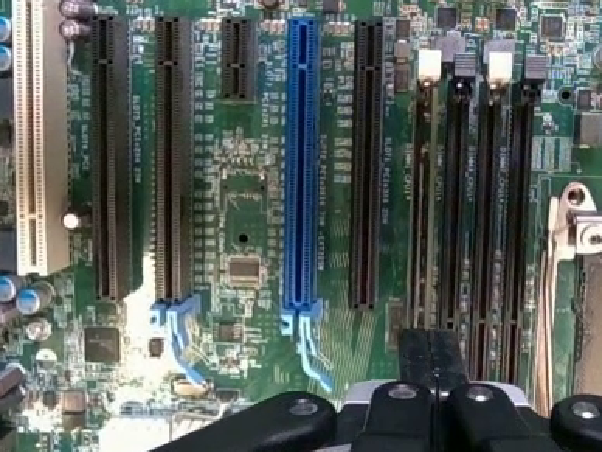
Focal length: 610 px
Find the distance between the surface at <75, 38> and the camera. Reply in plain English.
The distance from the camera to the surface at <75, 38> is 7.5 inches.
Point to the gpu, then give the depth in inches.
I can't tell, because I don't see any gpu.
Point to the long blue plastic socket.
<301, 170>
